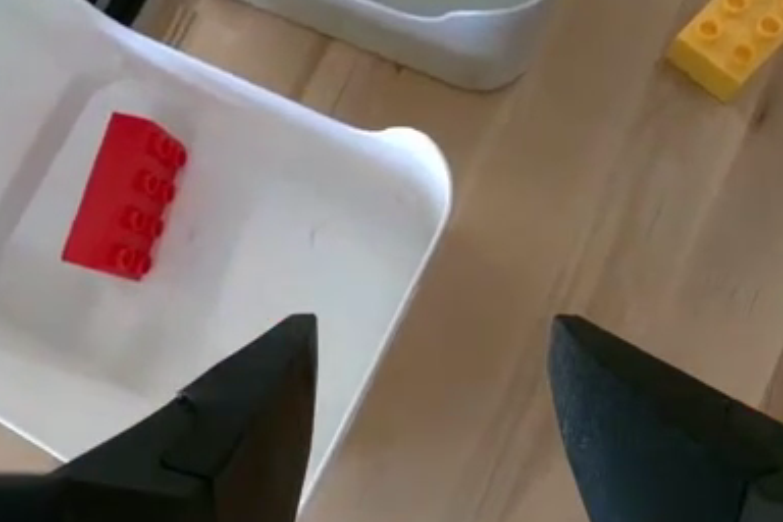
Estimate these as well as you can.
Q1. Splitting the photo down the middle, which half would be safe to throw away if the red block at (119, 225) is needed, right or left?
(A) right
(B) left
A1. A

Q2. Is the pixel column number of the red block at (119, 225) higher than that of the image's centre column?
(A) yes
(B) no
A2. B

